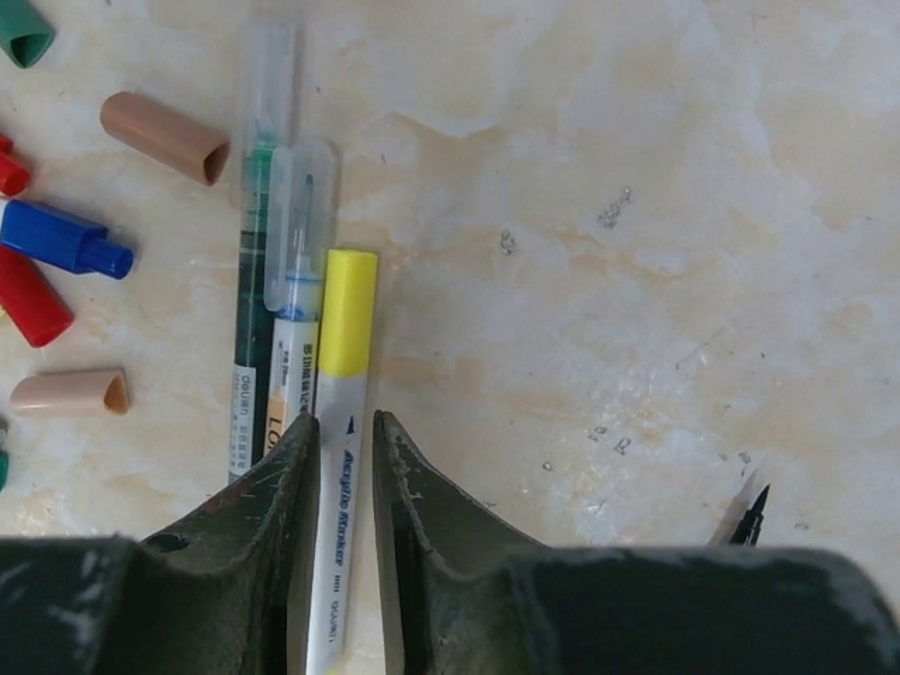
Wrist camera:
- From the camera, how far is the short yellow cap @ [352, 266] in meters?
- From where the picture was taken, the short yellow cap @ [352, 266] is about 0.146 metres away.
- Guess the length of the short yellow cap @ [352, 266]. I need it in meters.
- The physical length of the short yellow cap @ [352, 266] comes to roughly 0.031 metres.
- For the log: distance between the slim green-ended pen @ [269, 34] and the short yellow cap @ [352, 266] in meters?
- A straight line from the slim green-ended pen @ [269, 34] to the short yellow cap @ [352, 266] would be 0.061 metres long.
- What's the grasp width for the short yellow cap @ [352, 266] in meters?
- The physical width of the short yellow cap @ [352, 266] comes out to 0.012 metres.
